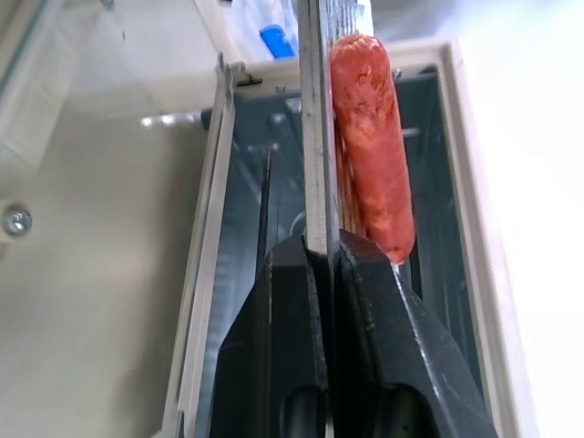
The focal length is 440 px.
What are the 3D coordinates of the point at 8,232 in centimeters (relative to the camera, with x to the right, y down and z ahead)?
(-10.4, 0.5, 15.6)

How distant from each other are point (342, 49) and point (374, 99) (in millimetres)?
15

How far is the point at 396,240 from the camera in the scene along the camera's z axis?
154mm

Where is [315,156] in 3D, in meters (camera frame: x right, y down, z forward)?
(0.005, -0.012, 0.087)

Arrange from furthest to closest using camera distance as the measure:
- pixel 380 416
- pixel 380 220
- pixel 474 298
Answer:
pixel 474 298 > pixel 380 220 > pixel 380 416

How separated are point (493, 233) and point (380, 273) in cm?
16.3

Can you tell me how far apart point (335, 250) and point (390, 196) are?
0.219 ft

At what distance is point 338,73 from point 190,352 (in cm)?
16.0

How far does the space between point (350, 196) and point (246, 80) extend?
20.1 centimetres

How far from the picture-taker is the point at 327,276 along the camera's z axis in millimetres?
76

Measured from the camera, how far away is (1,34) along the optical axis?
0.504ft

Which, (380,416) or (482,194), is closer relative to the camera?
(380,416)

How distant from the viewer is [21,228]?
0.163 m

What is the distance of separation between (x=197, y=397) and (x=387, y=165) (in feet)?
0.486

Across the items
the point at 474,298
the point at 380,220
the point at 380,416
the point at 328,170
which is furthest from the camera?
the point at 474,298

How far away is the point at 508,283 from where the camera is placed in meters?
0.201

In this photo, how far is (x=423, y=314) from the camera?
6.7cm

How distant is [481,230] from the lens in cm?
21.3

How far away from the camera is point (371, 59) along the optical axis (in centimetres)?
10.2

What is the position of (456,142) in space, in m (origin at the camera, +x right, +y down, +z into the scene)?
(0.091, -0.043, 0.245)

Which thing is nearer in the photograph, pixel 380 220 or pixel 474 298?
pixel 380 220

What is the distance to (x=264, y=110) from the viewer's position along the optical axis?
0.320m

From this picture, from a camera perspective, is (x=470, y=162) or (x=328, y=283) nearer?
(x=328, y=283)
